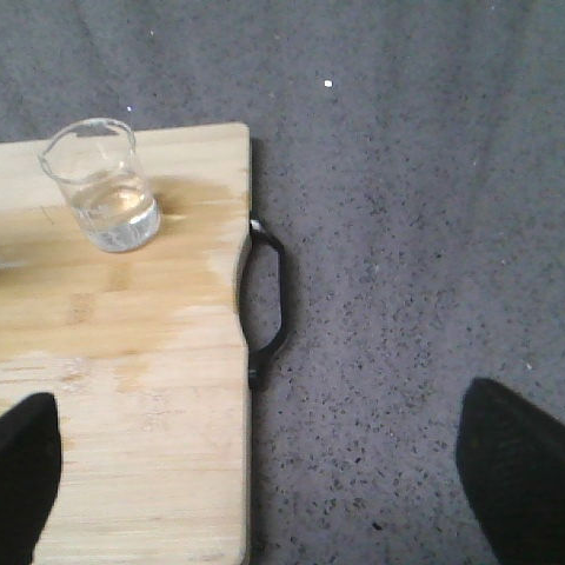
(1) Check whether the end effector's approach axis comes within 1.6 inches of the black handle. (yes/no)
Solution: No.
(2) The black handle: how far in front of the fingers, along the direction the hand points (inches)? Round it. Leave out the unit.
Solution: 6
